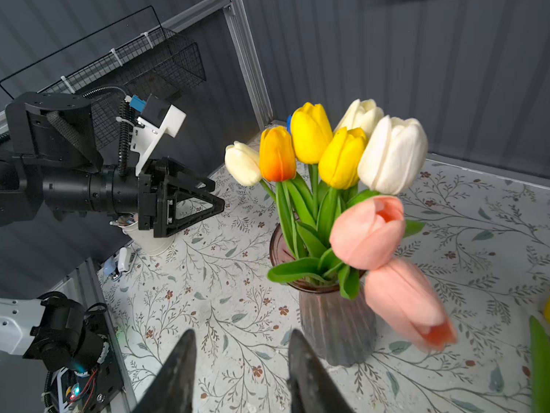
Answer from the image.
Work out how far the spot at (x=0, y=244) is from the camera's viewpoint. (Unit: centimeters)
Answer:
51.9 cm.
Work out how far the spot at (x=173, y=290) is from the camera's viewpoint. (Unit: centimeters)
Answer:
52.2 cm.
Work out how far the spot at (x=111, y=235) is from the camera's viewpoint. (Unit: centimeters)
Answer:
69.8 cm.
Work out how far the spot at (x=219, y=314) is from the camera's viewpoint. (Unit: centimeters)
Answer:
45.8 cm.
Work out how far the spot at (x=102, y=3) is from the camera's viewpoint. (Unit: centimeters)
Answer:
50.6 cm.
Work out how far the spot at (x=459, y=172) is from the camera's viewpoint. (Unit: centimeters)
Answer:
52.5 cm.
